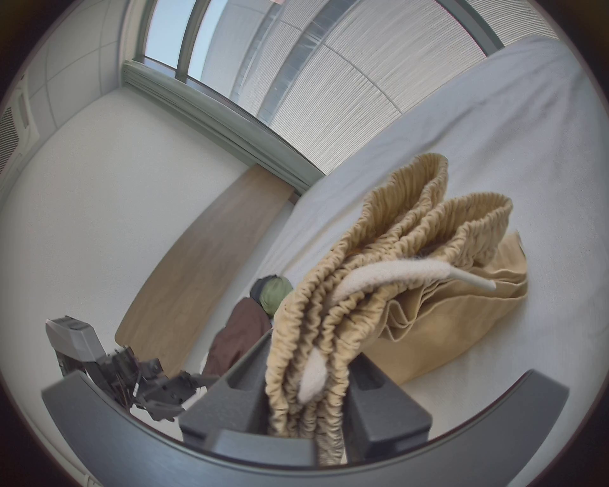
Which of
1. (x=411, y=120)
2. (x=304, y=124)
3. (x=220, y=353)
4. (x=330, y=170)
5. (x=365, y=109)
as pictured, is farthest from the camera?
(x=330, y=170)

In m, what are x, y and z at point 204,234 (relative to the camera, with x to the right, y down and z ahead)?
(-0.584, -0.053, 0.874)

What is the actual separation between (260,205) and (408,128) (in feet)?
3.147

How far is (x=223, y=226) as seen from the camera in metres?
0.946

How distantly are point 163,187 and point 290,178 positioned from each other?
0.907m

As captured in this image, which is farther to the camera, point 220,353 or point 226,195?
point 226,195

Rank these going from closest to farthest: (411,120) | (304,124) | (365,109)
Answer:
1. (411,120)
2. (365,109)
3. (304,124)

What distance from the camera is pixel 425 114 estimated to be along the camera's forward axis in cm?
38.2

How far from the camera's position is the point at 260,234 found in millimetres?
1047

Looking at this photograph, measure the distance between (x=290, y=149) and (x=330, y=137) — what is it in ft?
0.965

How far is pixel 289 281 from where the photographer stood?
1.491 ft

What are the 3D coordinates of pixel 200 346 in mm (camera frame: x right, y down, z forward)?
(-542, 539, 690)

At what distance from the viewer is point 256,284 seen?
0.525 meters

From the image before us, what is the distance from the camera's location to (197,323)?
27.81 inches

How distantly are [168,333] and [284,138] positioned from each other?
143.4cm

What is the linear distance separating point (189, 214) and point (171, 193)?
211 millimetres

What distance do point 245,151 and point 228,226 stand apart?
624 millimetres

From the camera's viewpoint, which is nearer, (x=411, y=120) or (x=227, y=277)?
(x=411, y=120)

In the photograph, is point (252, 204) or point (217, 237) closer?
point (217, 237)

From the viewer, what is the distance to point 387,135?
579 mm

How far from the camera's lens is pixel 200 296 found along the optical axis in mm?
760

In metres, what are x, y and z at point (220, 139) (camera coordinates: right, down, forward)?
(-0.669, -0.836, 1.107)

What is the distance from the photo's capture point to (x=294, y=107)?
90.1cm
